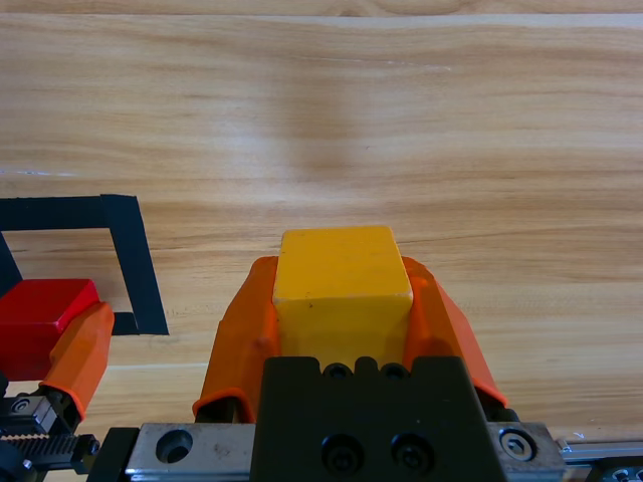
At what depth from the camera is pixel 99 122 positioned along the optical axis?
198 millimetres

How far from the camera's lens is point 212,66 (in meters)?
0.187

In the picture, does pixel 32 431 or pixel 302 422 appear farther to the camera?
pixel 32 431

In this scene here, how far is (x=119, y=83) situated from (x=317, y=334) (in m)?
0.160

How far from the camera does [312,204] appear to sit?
0.226 meters

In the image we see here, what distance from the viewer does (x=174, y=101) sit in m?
0.195

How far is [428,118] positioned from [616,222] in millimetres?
142

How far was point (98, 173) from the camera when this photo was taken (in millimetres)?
211

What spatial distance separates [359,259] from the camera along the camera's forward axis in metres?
0.124

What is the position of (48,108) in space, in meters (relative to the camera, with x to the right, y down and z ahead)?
(-0.135, -0.070, 0.193)

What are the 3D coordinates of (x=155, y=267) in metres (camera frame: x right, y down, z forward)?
(-0.102, 0.011, 0.242)

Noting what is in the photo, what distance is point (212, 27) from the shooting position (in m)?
0.179

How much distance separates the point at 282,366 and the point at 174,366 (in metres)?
0.233

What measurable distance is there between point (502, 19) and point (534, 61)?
0.090 feet

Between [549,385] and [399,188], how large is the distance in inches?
8.68

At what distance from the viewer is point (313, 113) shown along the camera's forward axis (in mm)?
201

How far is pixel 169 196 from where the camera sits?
21.9 centimetres

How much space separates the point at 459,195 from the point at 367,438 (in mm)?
187

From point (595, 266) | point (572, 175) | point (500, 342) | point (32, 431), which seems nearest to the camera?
point (32, 431)

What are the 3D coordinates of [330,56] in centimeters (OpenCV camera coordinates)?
(0.4, -9.2, 18.8)

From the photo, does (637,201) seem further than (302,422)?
Yes

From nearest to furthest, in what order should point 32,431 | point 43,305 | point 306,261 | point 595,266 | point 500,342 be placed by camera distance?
1. point 306,261
2. point 32,431
3. point 43,305
4. point 595,266
5. point 500,342

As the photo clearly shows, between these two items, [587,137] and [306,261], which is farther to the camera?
[587,137]
